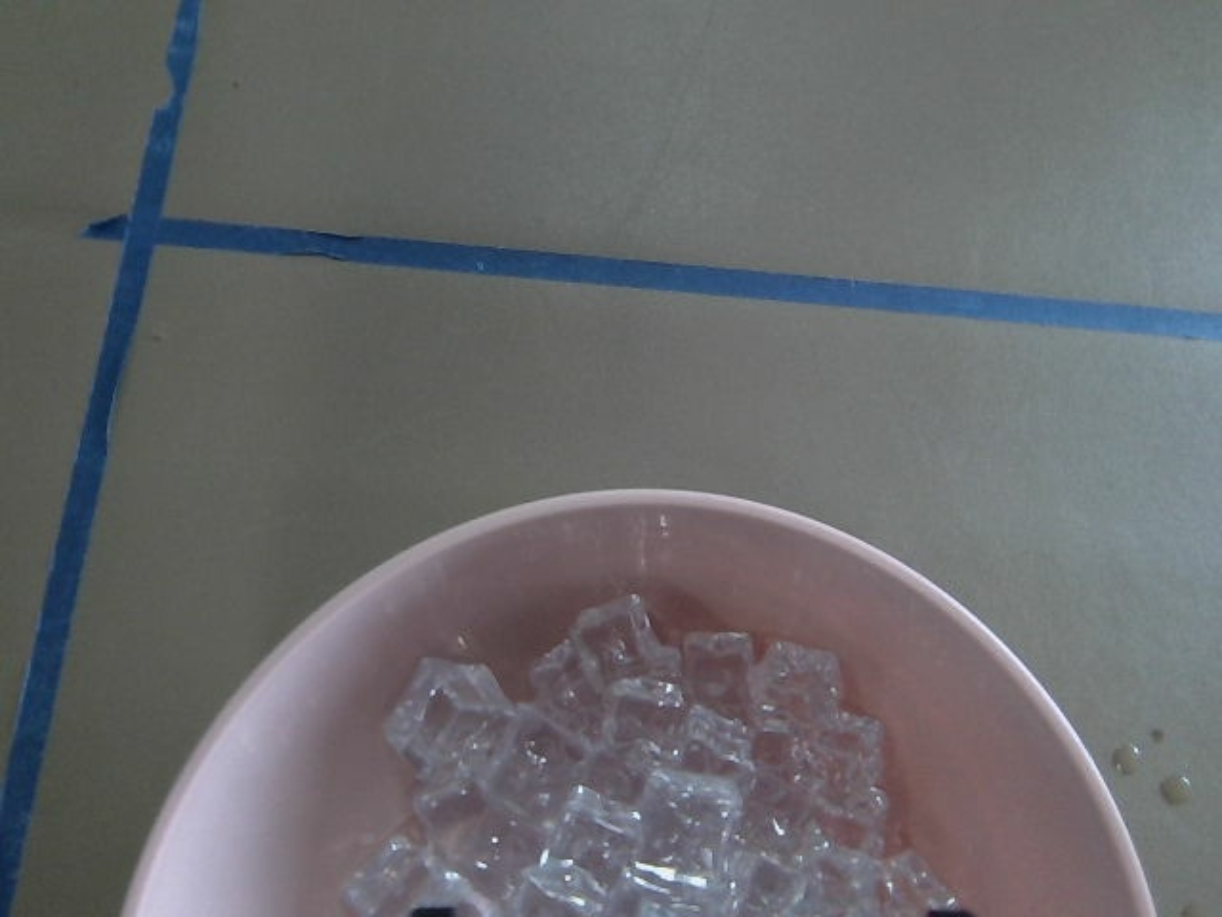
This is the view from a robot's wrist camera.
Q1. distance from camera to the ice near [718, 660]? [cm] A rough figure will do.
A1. 24 cm

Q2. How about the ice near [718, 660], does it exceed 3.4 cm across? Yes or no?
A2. no

